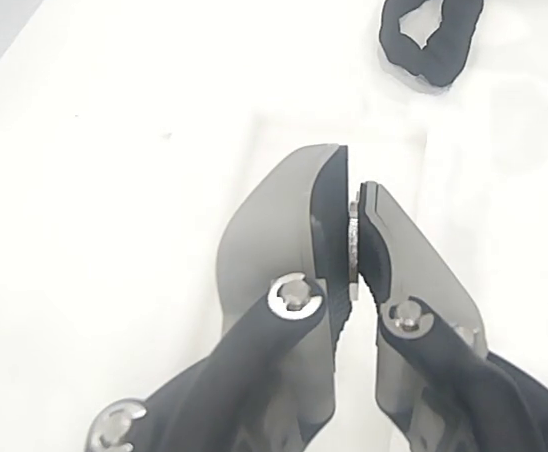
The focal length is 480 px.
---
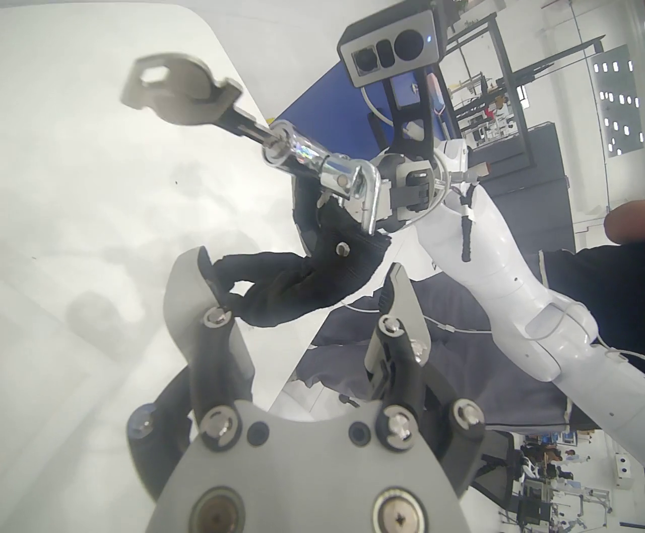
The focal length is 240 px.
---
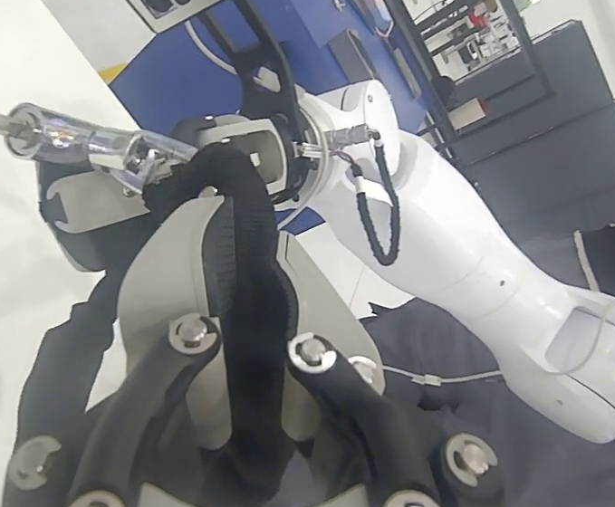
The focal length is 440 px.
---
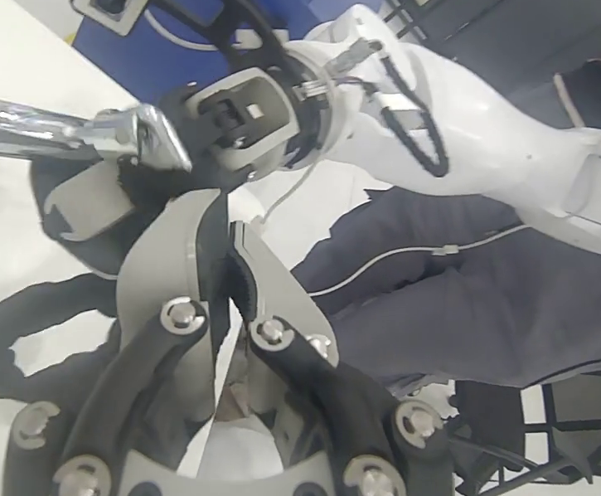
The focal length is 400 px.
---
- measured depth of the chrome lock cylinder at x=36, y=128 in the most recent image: 110 millimeters.
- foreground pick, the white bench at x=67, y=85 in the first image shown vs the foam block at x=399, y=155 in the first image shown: The foam block.
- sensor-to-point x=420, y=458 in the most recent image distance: 76 millimeters.
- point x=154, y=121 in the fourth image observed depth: 130 millimeters.
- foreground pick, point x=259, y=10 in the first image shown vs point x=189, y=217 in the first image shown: Point x=189, y=217 in the first image shown.
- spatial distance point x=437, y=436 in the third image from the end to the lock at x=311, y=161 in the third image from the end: 110 millimeters.
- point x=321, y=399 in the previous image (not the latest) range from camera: 85 millimeters.
